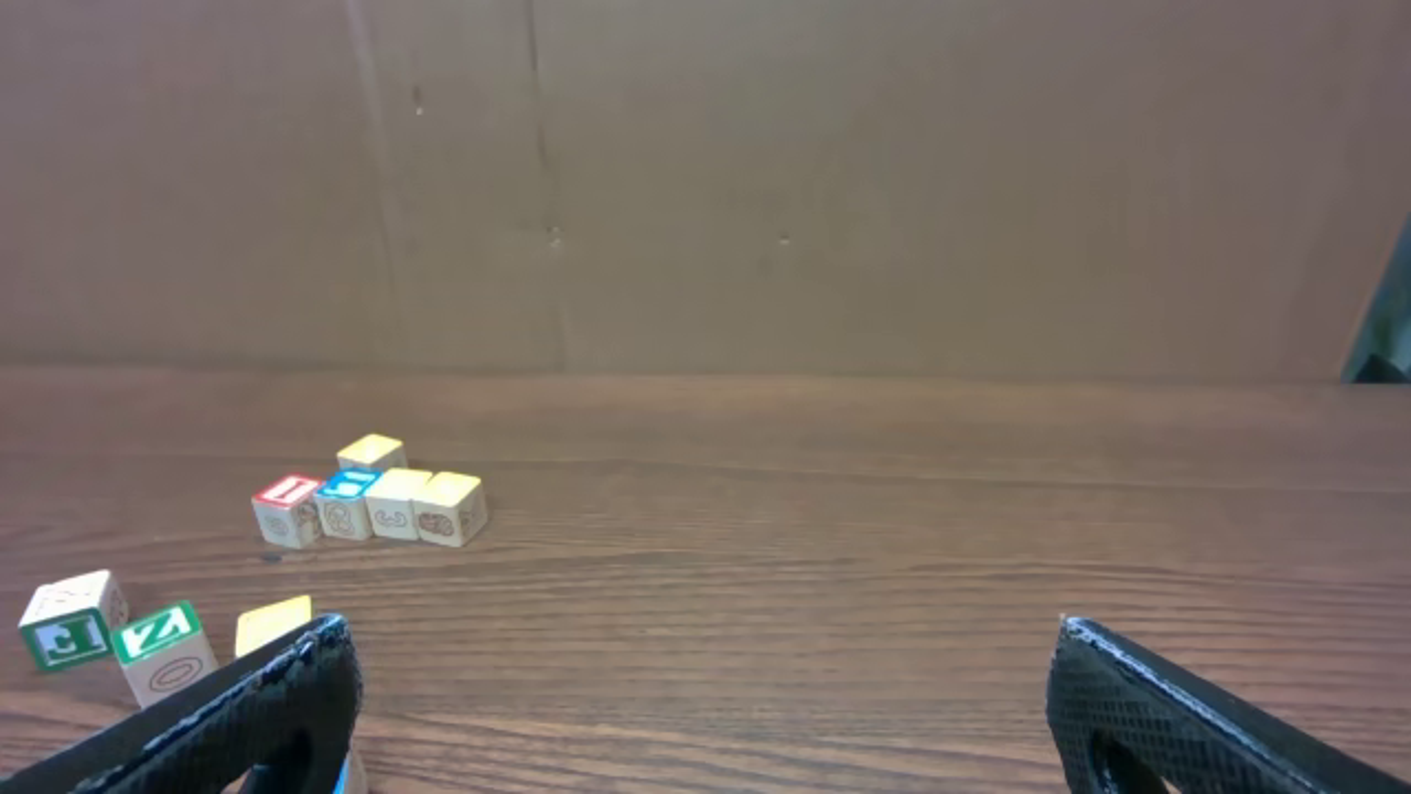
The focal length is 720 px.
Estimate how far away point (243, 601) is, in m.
0.38
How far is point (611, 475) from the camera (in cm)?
49.0
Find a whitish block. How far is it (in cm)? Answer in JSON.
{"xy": [164, 647], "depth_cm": 31.1}
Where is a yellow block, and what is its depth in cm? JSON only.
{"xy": [256, 618], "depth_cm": 32.5}
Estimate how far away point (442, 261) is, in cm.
61.8
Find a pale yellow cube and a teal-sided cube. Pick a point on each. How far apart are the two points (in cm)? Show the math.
Pale yellow cube: pixel (375, 453), depth ≈ 45.9 cm
Teal-sided cube: pixel (76, 614), depth ≈ 33.4 cm
Gap in the image plane ≈ 10.8 cm
Depth gap = 45.9 - 33.4 = 12.5 cm
Distance = √(gap in the image plane² + depth gap²) = √(10.8² + 12.5²) = 16.5 cm
